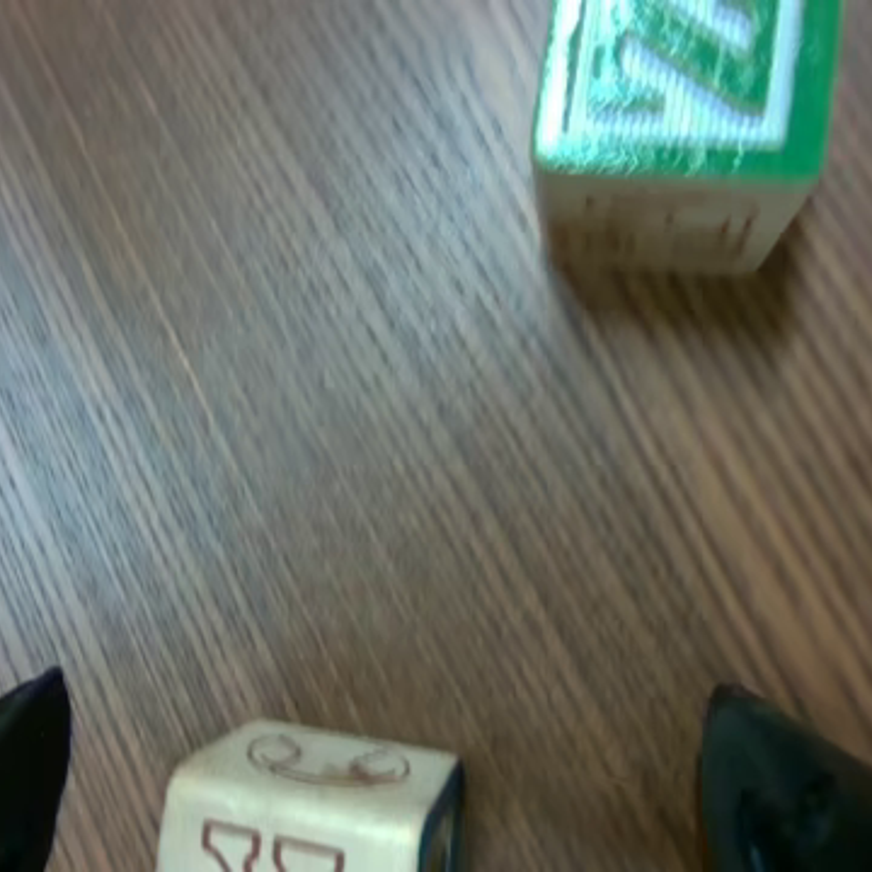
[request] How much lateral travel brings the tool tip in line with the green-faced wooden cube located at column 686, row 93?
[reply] Right: 3.2 cm
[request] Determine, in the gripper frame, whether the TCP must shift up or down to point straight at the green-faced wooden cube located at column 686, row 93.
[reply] Up
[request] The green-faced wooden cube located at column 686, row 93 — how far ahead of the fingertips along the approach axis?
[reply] 2.0 cm
